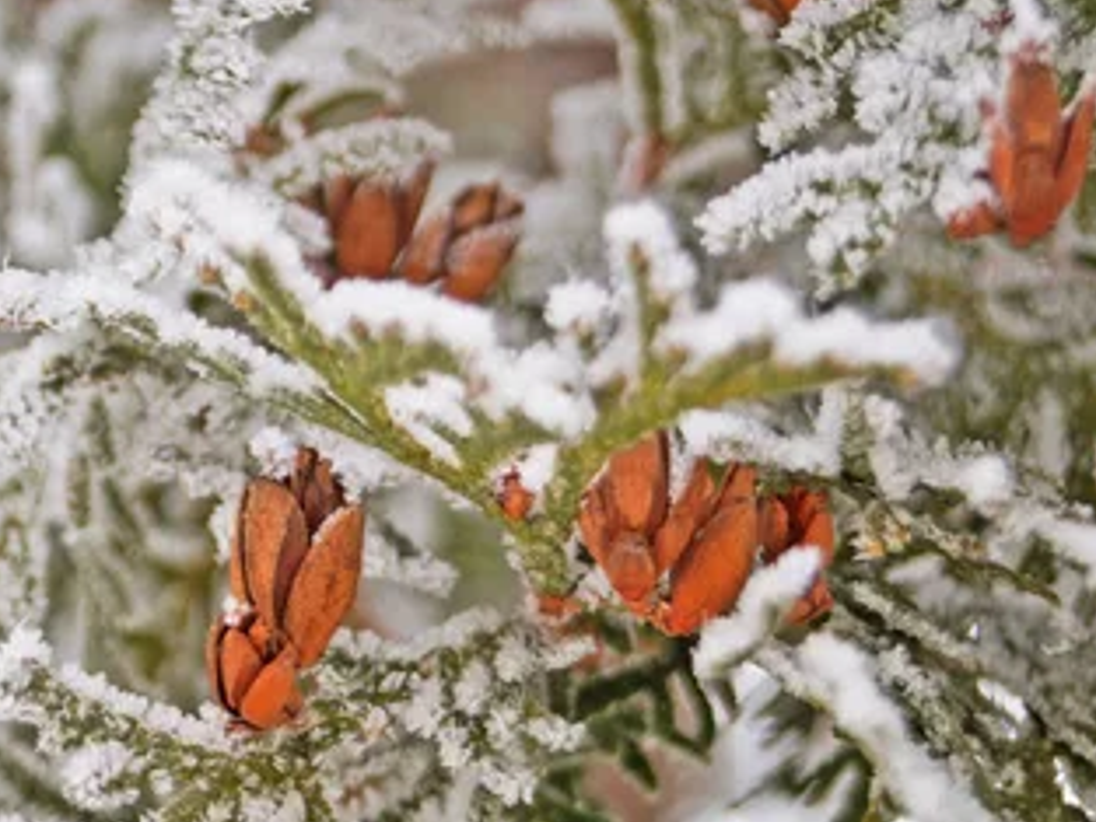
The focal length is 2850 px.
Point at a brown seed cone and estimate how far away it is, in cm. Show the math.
Pixel: (285, 589)
Endpoints: (246, 725), (320, 456)
Span in pixels = √((320 - 246)² + (725 - 456)²) = 279 px
Real span ≈ 1.3 cm
Distance from the camera = focal length × real span / span in pixels = 2850 × 1.3 / 279 = 13.3 cm
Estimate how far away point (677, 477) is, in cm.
13.1
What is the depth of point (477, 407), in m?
0.122
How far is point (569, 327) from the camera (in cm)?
12.2
